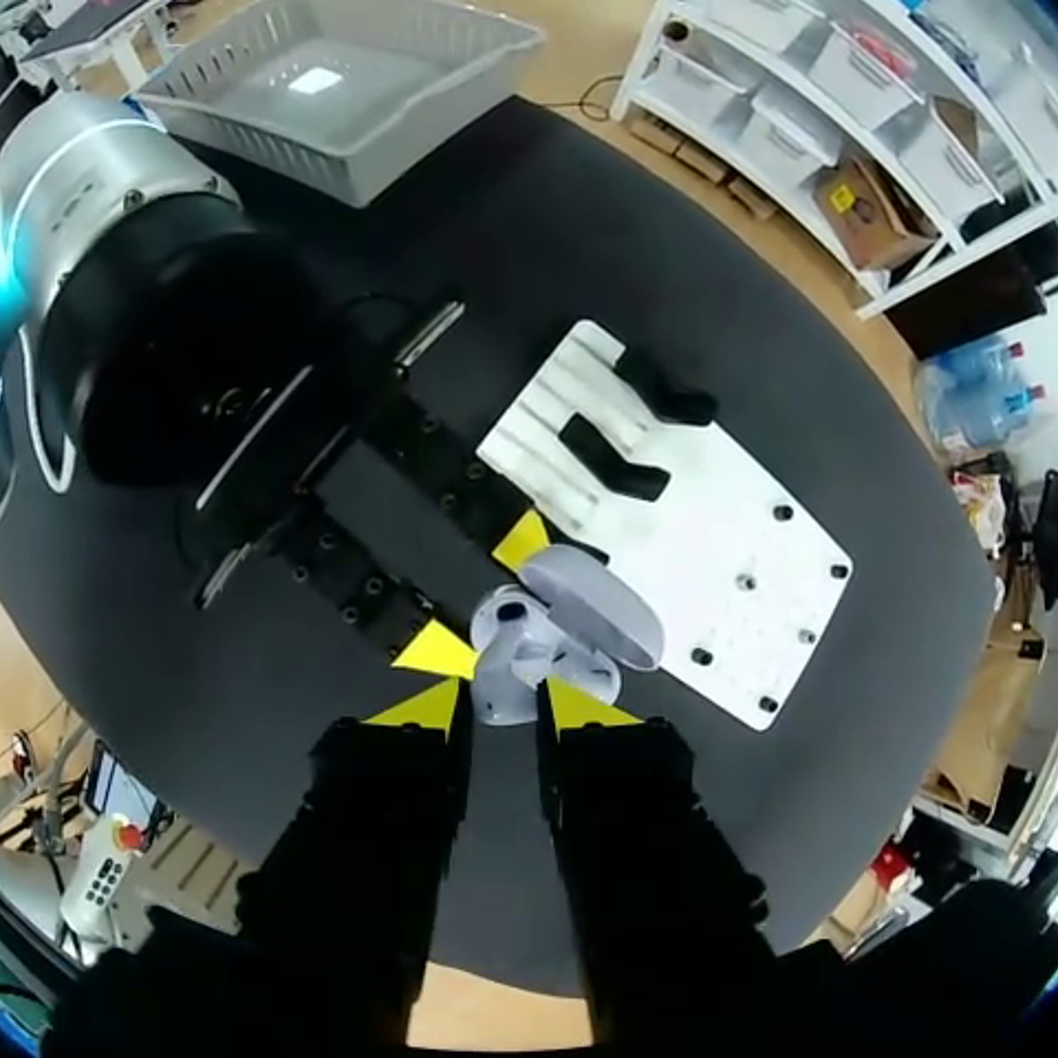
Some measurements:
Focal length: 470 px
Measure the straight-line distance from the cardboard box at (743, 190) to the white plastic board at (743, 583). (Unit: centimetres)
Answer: 158.6
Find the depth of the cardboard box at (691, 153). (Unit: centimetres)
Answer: 116.3
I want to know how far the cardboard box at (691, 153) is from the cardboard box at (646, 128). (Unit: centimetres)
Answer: 17.6
